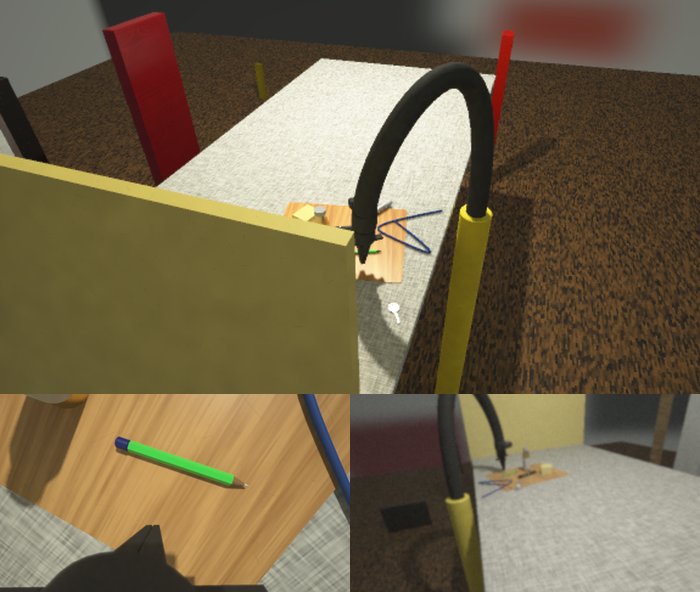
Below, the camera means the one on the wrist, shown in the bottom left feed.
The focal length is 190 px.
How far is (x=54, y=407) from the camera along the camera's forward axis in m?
0.142

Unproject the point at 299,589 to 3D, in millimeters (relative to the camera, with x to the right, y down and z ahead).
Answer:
(109, 84, 162)

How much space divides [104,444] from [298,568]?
19.1 centimetres

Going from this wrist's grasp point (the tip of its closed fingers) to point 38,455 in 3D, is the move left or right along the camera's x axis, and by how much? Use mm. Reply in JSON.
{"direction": "left", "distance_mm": 95}

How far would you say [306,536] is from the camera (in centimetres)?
15.2

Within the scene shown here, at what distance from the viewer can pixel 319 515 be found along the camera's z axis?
0.484 ft

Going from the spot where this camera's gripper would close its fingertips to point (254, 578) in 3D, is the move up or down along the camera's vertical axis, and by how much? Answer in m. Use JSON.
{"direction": "down", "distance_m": 0.046}

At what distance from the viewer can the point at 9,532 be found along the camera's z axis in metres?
0.169

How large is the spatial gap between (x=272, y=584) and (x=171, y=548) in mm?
95

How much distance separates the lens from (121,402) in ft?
0.453

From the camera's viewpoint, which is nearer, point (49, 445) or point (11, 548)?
point (49, 445)

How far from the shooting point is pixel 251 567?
0.158 metres

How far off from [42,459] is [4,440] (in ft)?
0.110

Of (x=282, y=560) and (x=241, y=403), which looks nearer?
(x=241, y=403)

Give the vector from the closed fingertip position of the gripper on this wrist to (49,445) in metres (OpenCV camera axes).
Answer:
(-0.084, -0.067, 0.009)

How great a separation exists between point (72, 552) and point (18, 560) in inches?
2.13

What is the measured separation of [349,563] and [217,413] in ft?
0.539

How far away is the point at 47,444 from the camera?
14.8cm

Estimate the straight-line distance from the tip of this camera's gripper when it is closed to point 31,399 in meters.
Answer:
0.138

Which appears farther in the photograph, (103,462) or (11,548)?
(11,548)

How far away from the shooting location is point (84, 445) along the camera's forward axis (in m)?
0.146

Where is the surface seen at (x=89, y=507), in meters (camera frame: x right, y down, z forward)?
(-0.072, 0.012, 0.157)

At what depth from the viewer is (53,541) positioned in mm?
168

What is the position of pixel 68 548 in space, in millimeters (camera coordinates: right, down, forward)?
(-97, 50, 168)
